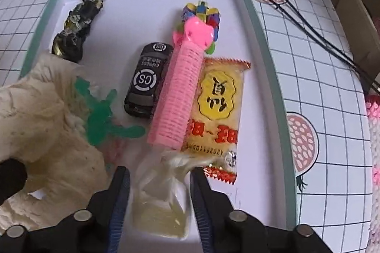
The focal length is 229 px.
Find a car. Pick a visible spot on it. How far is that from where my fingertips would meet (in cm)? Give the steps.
Where the fingertips would meet: at (158, 176), depth ≈ 12.9 cm
Car: at (148, 83), depth ≈ 17.2 cm
Forward = object depth - fingertip depth = 17.2 - 12.9 = 4.3 cm
Right of the fingertips ≈ -0.8 cm
Down from the fingertips ≈ -5.9 cm
Total distance = sqrt(forward^2 + right^2 + down^2) = sqrt(4.3^2 + (-0.8)^2 + (-5.9)^2) = 7.3 cm
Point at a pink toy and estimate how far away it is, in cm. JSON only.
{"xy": [178, 93], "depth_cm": 15.9}
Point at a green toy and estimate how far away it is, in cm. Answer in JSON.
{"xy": [99, 119], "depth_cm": 16.3}
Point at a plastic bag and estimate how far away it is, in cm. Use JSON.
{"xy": [161, 208], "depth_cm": 11.9}
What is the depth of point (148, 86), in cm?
17.1
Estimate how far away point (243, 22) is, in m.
0.228
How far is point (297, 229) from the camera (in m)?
0.064
